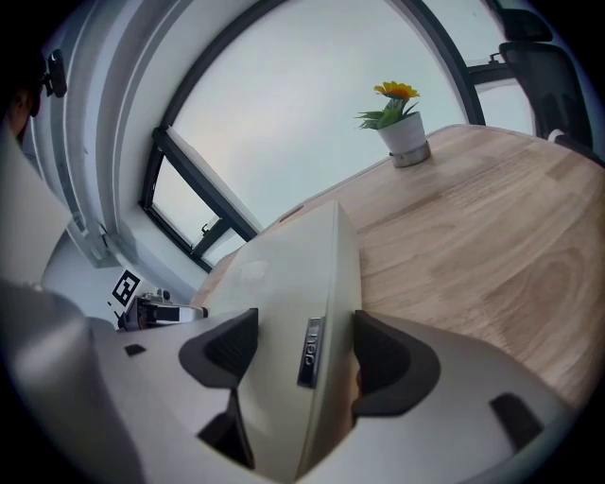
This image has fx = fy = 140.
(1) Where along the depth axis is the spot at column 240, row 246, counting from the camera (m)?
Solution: 1.227 metres, roughly.
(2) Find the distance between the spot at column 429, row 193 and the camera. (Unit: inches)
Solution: Estimated at 6.9 inches.
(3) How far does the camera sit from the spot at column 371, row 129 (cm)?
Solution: The camera is 59.9 centimetres from the spot at column 371, row 129.
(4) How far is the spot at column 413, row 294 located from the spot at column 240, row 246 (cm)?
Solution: Estimated: 130.8 centimetres.
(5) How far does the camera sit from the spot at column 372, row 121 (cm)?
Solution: Somewhere near 25.3 centimetres.
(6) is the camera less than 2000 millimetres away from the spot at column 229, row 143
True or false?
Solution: True
